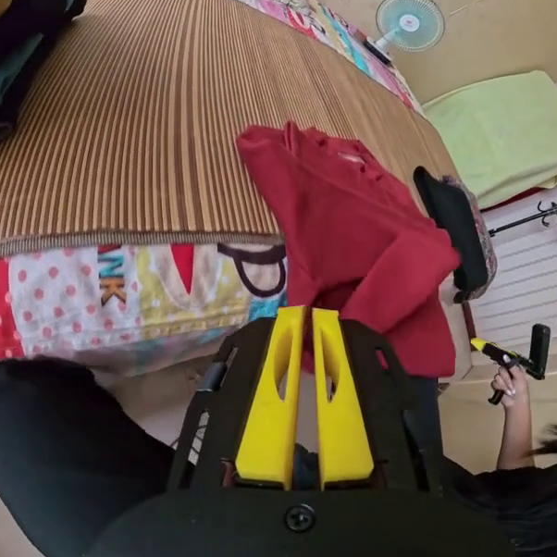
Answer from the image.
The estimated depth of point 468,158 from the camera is 144.0cm.
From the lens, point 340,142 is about 41.7cm away.
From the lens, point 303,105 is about 44.4cm away.
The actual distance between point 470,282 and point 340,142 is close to 52.8cm.
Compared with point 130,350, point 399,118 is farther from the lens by 54.8cm.
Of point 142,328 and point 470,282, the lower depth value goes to point 142,328.
